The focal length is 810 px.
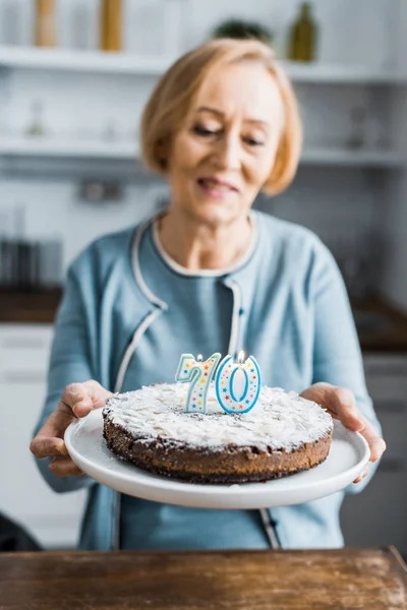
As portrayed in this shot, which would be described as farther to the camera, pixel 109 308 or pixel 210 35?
pixel 210 35

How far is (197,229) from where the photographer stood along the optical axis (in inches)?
60.8

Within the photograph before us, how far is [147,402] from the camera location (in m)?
1.10

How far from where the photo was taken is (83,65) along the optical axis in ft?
10.8

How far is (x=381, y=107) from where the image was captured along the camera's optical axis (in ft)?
12.2

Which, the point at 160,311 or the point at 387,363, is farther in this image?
the point at 387,363

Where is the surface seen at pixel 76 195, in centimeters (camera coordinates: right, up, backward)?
(-58, 50, -370)

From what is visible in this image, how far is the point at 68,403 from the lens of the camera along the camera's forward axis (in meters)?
1.14

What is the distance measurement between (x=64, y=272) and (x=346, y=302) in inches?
90.7

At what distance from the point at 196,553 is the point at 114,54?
2550mm

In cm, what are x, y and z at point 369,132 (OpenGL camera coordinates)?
(77, 80, -375)

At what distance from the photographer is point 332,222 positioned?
3.80m

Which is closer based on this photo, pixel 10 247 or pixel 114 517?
pixel 114 517

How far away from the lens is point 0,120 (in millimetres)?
3568

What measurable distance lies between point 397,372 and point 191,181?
68.4 inches

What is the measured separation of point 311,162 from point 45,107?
1218mm

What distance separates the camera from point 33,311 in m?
3.04

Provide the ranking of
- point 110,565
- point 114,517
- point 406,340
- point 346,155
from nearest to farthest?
point 110,565 → point 114,517 → point 406,340 → point 346,155

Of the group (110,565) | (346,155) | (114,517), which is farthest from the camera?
(346,155)

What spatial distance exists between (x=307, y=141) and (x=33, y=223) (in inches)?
51.9

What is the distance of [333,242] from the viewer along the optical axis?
3742 mm

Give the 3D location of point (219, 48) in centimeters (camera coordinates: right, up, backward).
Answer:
(3, 46, -146)

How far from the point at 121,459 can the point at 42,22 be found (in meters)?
2.74
